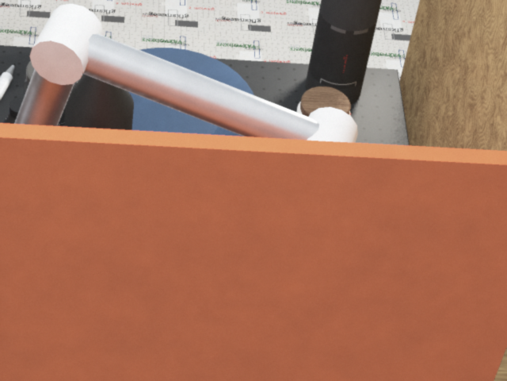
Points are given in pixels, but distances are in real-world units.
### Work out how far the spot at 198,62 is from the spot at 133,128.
That's roughly 0.18 meters.

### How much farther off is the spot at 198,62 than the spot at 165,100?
Just about 0.64 meters.

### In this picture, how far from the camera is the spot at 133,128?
It's 2.25 meters away.

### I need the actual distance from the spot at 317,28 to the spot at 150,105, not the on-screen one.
Somewhere around 0.28 meters.

